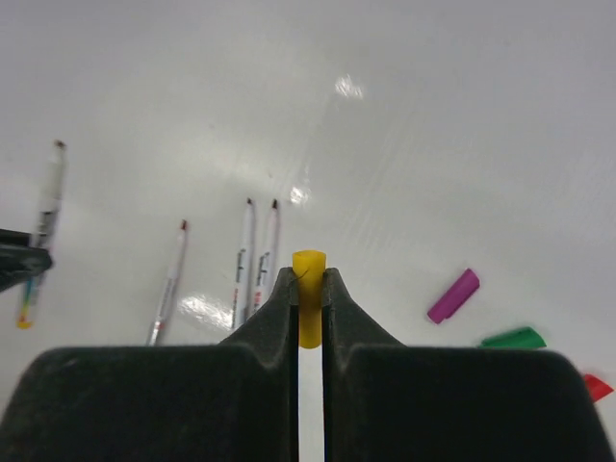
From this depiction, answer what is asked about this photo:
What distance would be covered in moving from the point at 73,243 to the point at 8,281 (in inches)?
4.69

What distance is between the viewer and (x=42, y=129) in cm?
31.1

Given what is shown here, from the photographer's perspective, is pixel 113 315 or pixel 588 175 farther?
pixel 113 315

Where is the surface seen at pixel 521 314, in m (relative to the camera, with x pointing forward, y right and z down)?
(0.248, 0.137, 0.052)

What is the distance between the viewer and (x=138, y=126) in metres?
0.295

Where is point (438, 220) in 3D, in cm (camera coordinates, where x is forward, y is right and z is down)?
(25.7, 8.4, -1.0)

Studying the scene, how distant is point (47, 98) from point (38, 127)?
0.025m

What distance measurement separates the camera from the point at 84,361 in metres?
0.034

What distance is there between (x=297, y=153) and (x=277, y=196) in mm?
34

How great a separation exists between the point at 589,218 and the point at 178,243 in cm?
28.5

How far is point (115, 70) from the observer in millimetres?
298

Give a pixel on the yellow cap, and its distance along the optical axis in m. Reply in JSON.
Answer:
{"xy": [309, 265], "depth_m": 0.135}

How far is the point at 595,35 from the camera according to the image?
236 mm

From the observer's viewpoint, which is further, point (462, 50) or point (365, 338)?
point (462, 50)

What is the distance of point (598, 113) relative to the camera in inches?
9.33

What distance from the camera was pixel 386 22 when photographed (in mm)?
260

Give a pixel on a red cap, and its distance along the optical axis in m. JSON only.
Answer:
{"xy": [597, 386], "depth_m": 0.233}

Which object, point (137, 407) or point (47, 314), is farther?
point (47, 314)

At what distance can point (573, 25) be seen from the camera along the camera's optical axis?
0.783 feet
